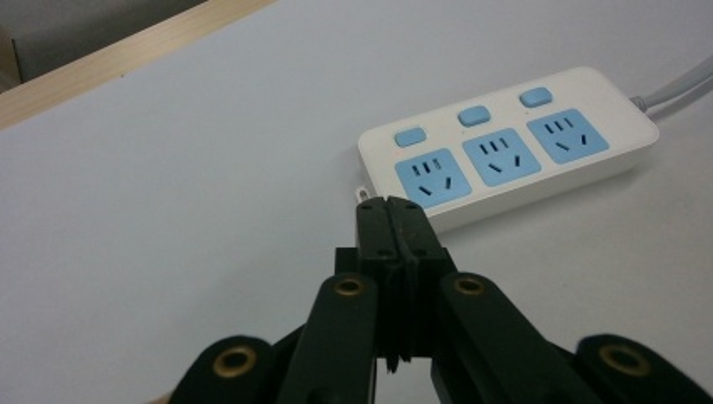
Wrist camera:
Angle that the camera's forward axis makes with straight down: 32 deg
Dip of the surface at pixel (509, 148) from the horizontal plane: 3 deg
